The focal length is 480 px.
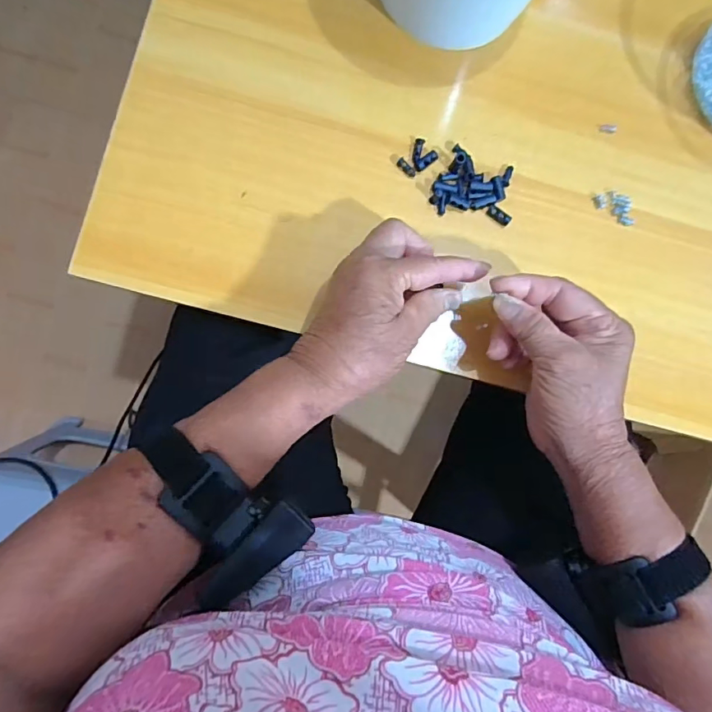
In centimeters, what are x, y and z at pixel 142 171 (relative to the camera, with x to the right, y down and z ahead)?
(-15.8, -13.6, 35.8)

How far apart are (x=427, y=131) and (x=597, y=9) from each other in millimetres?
174

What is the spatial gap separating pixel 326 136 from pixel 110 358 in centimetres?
65.4

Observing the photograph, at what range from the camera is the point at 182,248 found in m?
0.356

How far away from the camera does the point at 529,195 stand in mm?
381

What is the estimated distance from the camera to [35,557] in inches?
8.57

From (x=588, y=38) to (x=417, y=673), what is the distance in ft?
1.500

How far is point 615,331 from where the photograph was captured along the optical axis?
298 millimetres

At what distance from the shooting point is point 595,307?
0.989ft

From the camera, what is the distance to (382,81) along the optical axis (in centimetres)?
37.8

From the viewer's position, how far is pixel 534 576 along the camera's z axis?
0.320m

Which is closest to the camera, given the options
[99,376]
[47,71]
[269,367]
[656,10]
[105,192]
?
[269,367]

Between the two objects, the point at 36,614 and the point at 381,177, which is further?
the point at 381,177

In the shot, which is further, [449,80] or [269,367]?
[449,80]

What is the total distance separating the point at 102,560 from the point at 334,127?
32.3 cm

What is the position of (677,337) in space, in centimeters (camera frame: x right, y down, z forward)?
(26.3, -1.5, 39.7)

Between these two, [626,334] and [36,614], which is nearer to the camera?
[36,614]

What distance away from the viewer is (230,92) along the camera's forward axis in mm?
363

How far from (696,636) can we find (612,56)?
413 mm

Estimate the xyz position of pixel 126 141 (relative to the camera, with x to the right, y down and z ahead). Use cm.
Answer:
(-16.9, -15.8, 35.6)

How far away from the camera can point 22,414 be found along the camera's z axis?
0.808 meters

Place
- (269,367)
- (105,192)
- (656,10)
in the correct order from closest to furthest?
(269,367) → (105,192) → (656,10)

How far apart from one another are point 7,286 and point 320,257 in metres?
0.717
